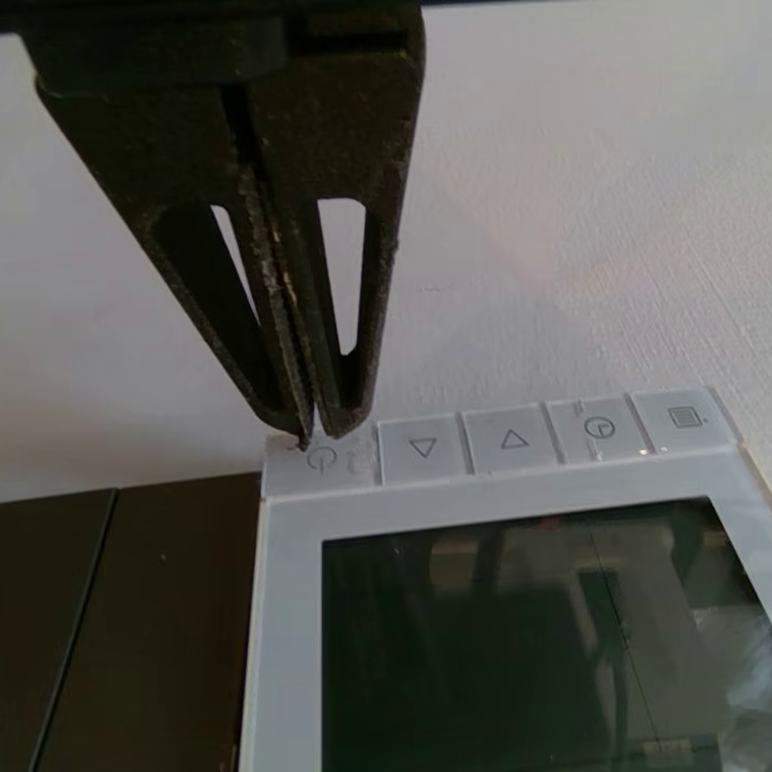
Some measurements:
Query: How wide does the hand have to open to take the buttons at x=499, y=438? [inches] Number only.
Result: 0.6
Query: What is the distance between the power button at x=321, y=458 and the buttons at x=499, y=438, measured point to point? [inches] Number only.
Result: 1.3
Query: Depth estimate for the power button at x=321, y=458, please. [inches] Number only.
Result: 4.8
